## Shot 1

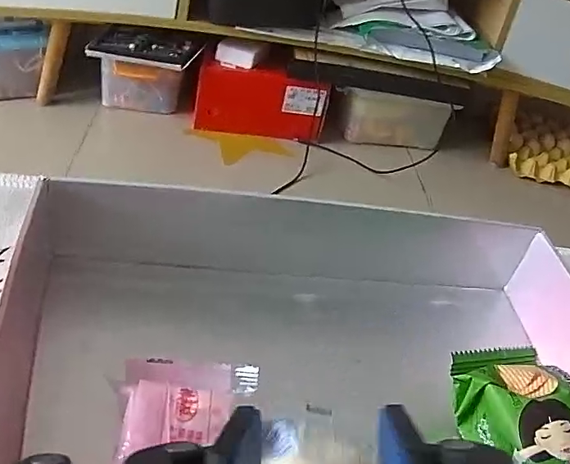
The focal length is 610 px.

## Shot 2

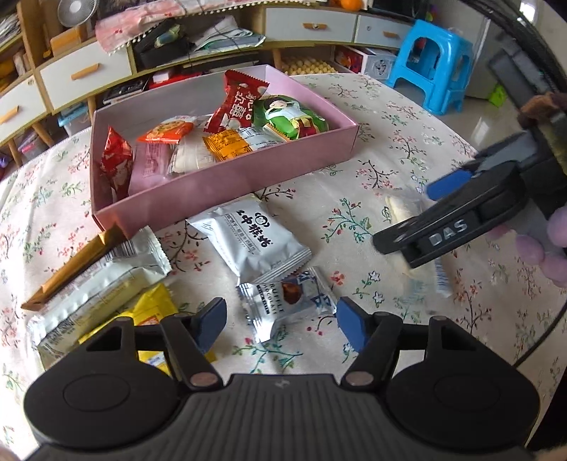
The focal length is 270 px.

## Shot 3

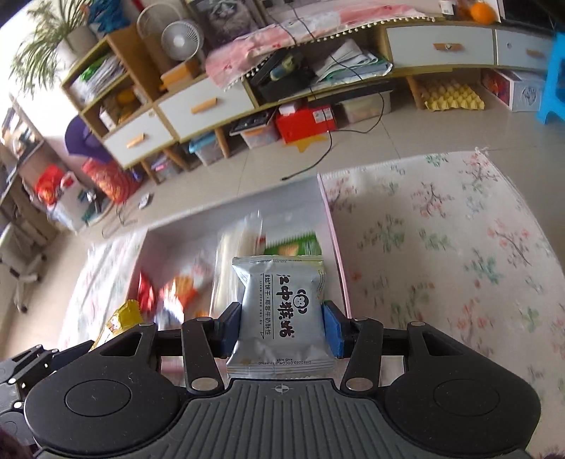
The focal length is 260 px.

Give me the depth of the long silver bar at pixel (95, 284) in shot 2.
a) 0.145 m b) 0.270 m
a

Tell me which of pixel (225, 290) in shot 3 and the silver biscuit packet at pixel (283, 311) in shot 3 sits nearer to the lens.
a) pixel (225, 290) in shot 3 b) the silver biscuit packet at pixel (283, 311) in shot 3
b

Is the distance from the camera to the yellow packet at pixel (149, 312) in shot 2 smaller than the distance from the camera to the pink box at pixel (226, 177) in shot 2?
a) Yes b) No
a

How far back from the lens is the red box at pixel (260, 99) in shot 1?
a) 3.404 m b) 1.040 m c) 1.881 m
b

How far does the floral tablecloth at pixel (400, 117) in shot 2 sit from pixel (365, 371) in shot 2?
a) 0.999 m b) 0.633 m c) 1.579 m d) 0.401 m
d

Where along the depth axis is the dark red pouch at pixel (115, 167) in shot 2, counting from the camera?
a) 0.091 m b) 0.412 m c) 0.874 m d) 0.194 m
d

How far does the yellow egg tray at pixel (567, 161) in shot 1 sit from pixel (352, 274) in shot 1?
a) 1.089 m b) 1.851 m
a

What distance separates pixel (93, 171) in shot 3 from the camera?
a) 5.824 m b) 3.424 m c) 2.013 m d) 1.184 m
d

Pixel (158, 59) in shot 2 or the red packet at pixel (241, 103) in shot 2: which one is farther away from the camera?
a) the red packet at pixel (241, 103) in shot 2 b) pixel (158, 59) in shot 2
b

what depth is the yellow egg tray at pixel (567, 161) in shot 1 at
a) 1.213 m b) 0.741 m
a

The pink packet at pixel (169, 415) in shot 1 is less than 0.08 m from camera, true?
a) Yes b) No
b

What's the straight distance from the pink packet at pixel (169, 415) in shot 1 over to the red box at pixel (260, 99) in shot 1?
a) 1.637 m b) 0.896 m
b

